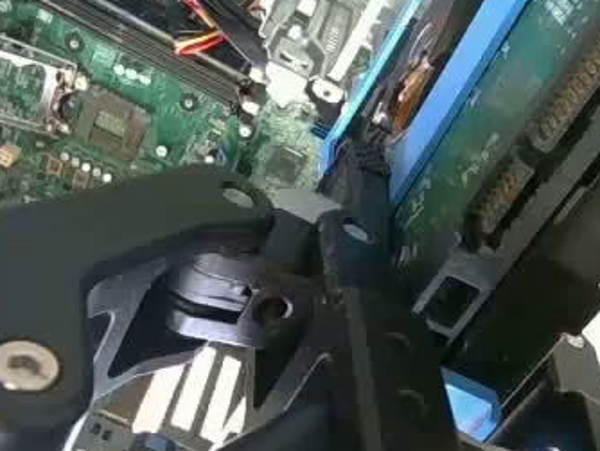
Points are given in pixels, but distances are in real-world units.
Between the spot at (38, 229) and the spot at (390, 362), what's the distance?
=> 0.044 meters
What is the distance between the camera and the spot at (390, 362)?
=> 0.084 meters
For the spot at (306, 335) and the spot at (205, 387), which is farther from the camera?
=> the spot at (205, 387)
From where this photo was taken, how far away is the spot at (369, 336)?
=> 0.087 meters
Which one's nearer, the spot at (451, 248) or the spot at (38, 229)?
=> the spot at (38, 229)
